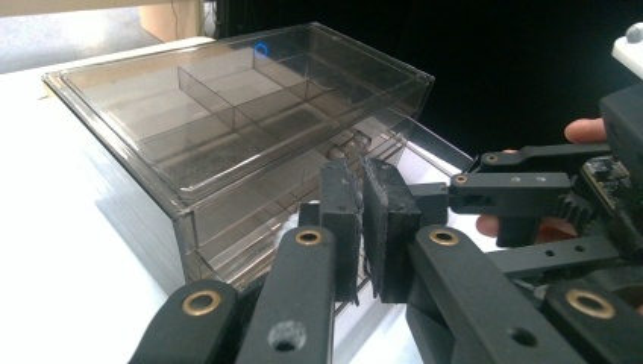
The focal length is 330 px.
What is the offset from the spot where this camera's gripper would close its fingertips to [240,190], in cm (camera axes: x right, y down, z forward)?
(-4.7, 0.2, 4.1)

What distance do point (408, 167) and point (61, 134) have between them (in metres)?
0.32

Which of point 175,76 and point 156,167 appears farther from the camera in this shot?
point 175,76

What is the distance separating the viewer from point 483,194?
0.16 metres

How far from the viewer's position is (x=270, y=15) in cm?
124.2

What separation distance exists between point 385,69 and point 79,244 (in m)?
0.27

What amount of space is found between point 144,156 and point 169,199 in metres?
0.03

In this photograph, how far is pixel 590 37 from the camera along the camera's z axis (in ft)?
1.68

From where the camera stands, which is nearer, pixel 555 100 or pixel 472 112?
pixel 555 100

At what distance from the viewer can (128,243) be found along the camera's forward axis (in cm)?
21.9

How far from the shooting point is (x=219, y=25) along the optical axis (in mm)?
1442

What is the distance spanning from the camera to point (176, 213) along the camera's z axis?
130 mm

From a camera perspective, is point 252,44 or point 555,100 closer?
point 252,44

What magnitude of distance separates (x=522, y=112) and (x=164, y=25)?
1789 mm

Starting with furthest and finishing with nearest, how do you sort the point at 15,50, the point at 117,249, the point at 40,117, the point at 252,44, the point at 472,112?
the point at 15,50
the point at 472,112
the point at 40,117
the point at 252,44
the point at 117,249

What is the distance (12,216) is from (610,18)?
74.2cm

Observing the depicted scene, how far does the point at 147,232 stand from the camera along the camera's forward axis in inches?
6.48

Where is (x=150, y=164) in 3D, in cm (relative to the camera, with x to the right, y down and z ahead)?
(-7.5, -0.8, 14.4)

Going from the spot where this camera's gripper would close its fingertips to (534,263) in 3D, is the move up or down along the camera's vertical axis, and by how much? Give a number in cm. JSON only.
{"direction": "down", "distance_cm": 2.9}

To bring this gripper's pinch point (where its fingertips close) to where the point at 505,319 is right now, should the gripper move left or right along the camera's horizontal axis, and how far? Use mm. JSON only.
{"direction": "right", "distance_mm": 18}

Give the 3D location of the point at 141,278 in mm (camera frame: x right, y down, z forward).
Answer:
(-116, 62, 211)

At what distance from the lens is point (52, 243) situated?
0.707 ft

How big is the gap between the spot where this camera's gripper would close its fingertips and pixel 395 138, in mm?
186

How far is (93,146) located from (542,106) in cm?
68.9

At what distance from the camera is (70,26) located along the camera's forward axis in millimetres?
1827

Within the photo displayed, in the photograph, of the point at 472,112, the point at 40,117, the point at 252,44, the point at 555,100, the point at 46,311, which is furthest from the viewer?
the point at 472,112

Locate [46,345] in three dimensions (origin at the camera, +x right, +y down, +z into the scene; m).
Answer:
(-0.148, 0.087, 0.176)
